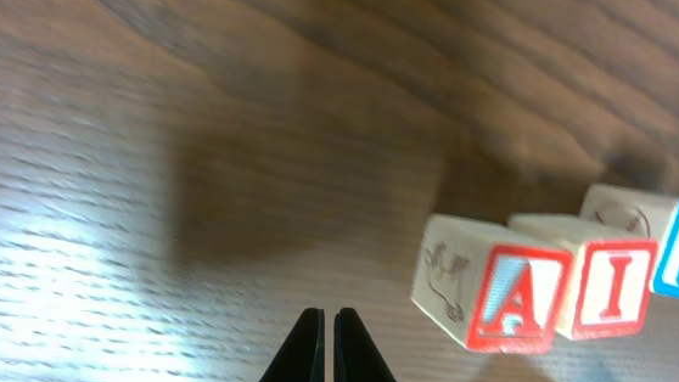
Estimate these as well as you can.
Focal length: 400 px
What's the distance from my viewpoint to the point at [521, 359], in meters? Roughly 0.155 meters.
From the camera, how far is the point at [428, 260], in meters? Its depth is about 0.126 meters.
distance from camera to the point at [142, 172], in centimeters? 10.0 centimeters from the camera.
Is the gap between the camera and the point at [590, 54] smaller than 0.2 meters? yes
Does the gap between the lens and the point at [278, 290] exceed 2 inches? yes
